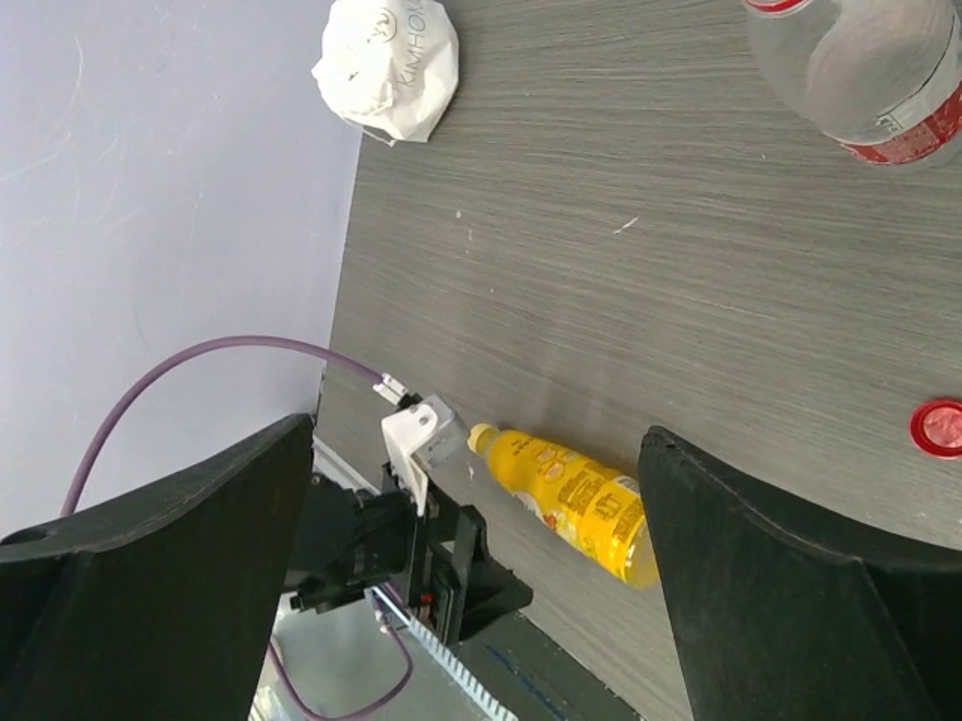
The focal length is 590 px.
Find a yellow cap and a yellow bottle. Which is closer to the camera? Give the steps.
Yellow cap: at (483, 431), depth ~ 55.9 cm
Yellow bottle: at (582, 499), depth ~ 42.5 cm
Depths: 42.5 < 55.9
Closer to the camera: yellow bottle
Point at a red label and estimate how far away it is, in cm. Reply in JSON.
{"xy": [920, 141], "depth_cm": 28.1}
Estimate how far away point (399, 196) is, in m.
0.70
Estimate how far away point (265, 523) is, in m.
0.12
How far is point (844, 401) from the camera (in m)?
0.36
